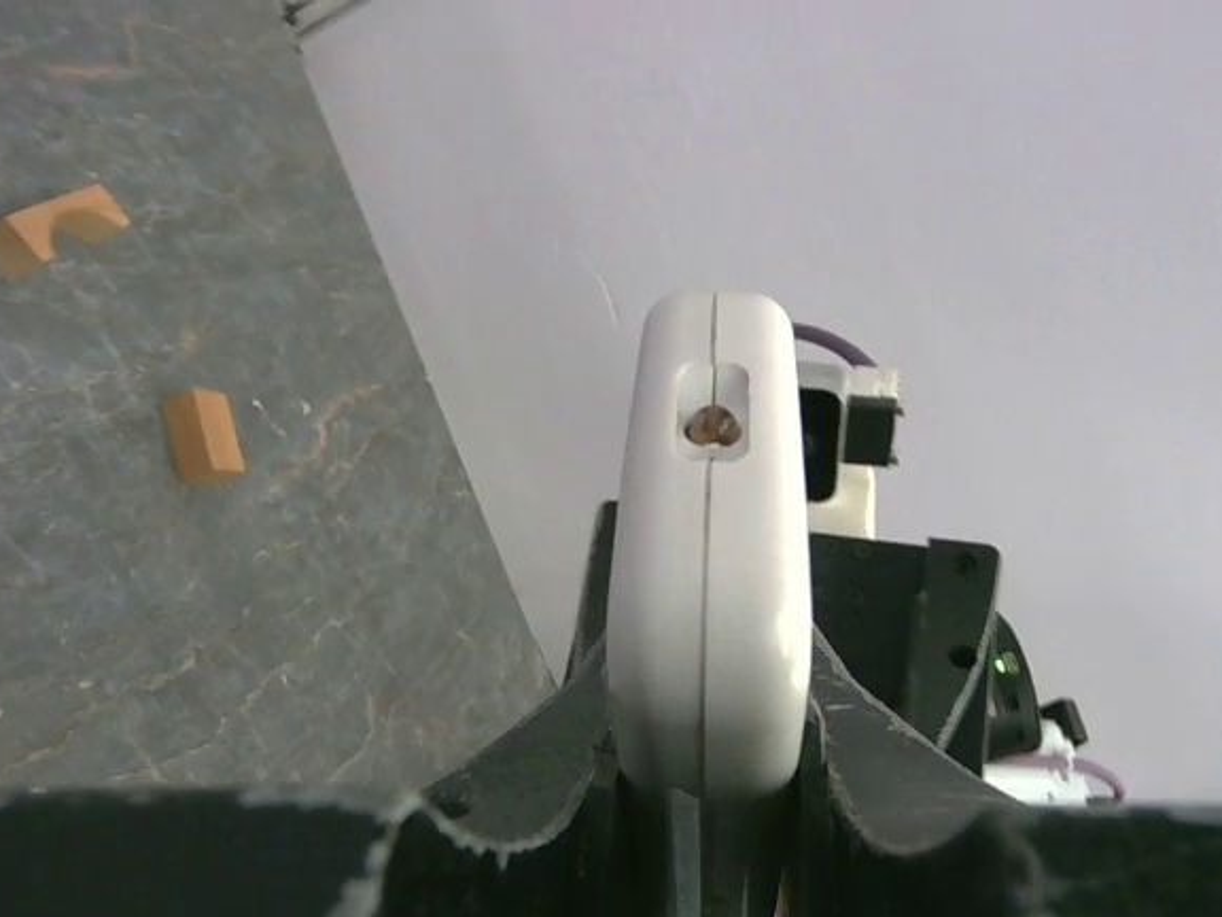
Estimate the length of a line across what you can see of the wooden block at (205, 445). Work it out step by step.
Physical span ~ 5.5 cm
Edges: (191, 389), (214, 481)
Span in pixels = sqrt((214 - 191)**2 + (481 - 389)**2) = 95 px
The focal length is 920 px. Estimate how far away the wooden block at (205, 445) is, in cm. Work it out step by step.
Distance = focal length * physical span / span in pixels = 920 * 5.5 / 95 = 53.3 cm
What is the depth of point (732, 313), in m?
0.10
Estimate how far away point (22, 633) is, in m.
0.41
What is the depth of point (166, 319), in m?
0.55
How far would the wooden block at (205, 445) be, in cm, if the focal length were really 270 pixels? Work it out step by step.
Distance = focal length * physical span / span in pixels = 270 * 5.5 / 95 = 15.6 cm
